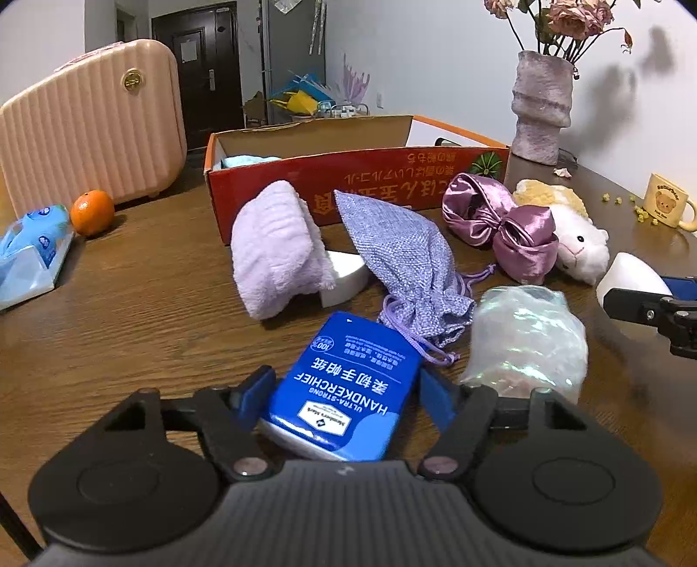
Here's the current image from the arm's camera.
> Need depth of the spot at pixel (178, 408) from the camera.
8.7 cm
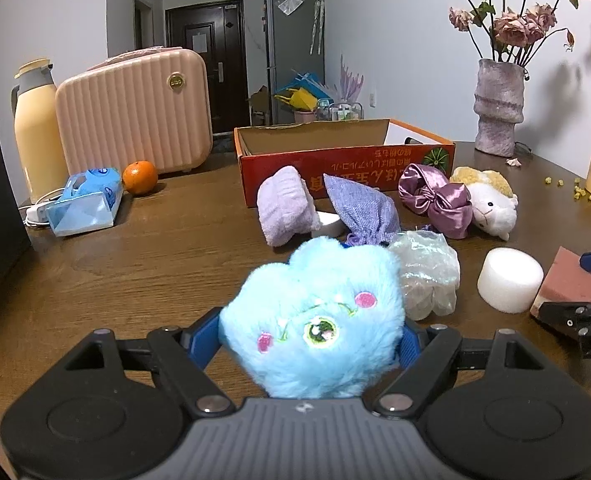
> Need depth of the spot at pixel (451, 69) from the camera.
103.8 cm
